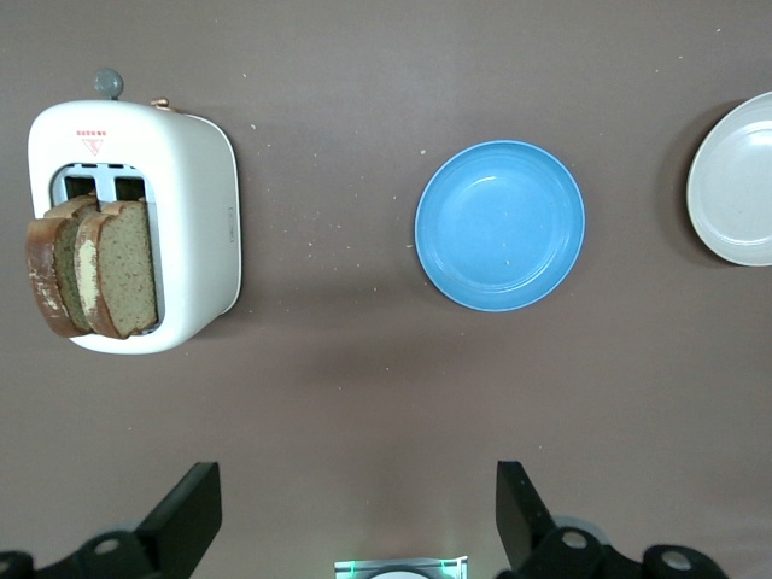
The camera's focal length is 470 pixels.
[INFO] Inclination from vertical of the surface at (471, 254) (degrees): 88
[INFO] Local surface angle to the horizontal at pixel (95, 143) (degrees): 3
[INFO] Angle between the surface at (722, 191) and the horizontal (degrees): 2
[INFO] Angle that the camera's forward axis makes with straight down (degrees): 14
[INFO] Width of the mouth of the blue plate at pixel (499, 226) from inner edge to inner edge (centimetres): 18.7
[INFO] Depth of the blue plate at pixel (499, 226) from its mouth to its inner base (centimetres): 1.6
